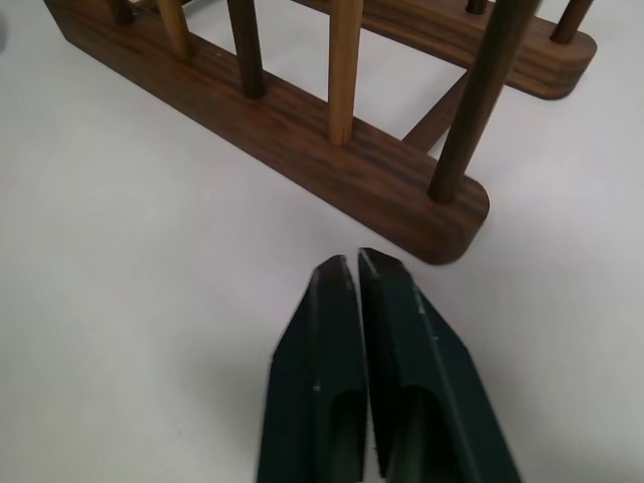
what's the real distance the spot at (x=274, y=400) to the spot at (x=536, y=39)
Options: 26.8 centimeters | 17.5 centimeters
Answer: 17.5 centimeters
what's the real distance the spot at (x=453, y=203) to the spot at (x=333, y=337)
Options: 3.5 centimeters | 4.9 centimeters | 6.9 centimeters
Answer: 6.9 centimeters
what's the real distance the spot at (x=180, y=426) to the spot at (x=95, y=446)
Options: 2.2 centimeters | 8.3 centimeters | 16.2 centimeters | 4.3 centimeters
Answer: 2.2 centimeters
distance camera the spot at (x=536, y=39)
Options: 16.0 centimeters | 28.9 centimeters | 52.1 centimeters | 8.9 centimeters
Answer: 16.0 centimeters
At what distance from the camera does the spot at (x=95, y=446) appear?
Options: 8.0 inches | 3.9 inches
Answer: 3.9 inches
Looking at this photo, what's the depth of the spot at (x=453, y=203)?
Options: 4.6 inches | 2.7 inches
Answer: 4.6 inches
